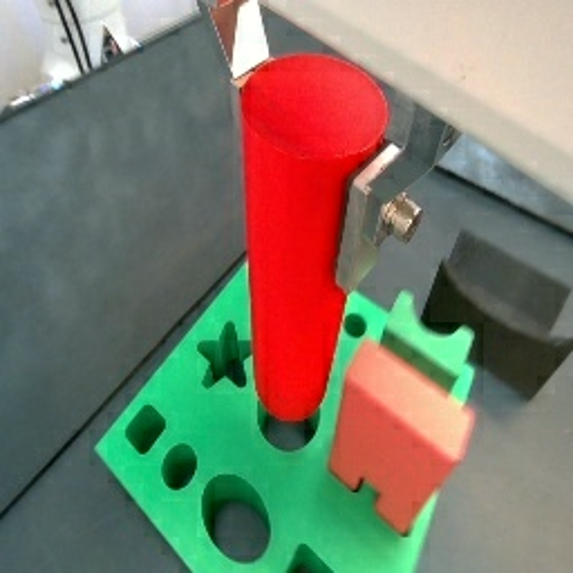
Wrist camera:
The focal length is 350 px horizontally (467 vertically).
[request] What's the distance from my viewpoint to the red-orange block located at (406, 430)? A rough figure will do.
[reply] The red-orange block located at (406, 430) sits about 18 cm away.
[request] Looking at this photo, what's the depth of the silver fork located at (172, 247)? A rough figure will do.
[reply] This photo doesn't show any silver fork.
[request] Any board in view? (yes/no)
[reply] Yes
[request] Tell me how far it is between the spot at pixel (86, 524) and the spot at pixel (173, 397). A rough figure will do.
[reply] Just about 11 cm.
